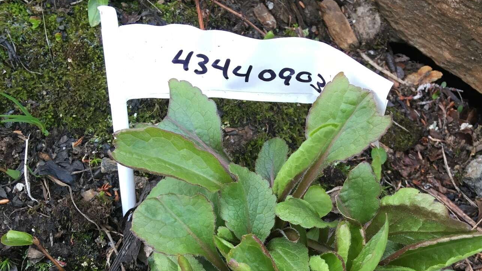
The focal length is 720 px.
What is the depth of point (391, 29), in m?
0.35
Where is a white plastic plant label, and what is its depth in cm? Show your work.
Pixel: (217, 70)
Opposite edges: (107, 70), (390, 82)
Apparent size = sqrt((390 - 107)^2 + (82 - 70)^2) = 283 px
Physical size ≈ 10.5 cm
Distance from the camera = focal length * physical size / apparent size = 720 * 10.5 / 283 = 26.7 cm
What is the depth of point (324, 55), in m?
0.27
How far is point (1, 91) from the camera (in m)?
0.29
